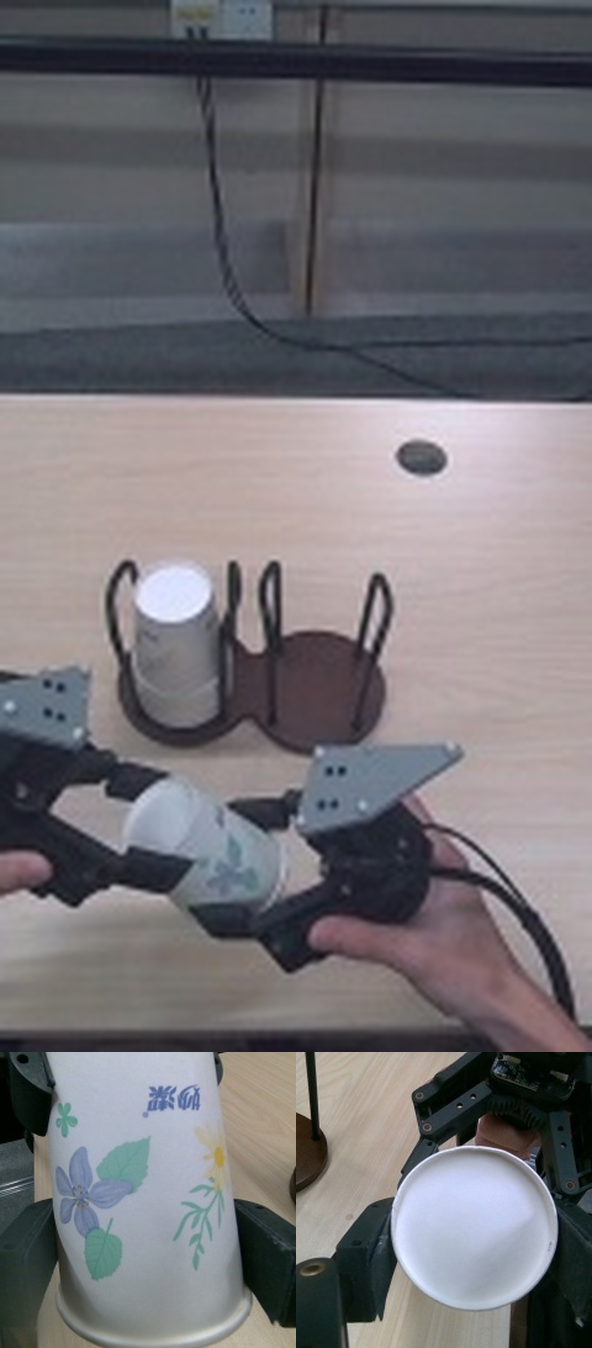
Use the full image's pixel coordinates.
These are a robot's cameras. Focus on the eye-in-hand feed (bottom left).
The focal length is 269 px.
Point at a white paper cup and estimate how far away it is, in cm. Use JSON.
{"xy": [149, 1194], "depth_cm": 5.7}
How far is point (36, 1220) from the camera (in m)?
0.075
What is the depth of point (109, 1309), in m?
0.062
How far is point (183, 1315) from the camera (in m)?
0.060
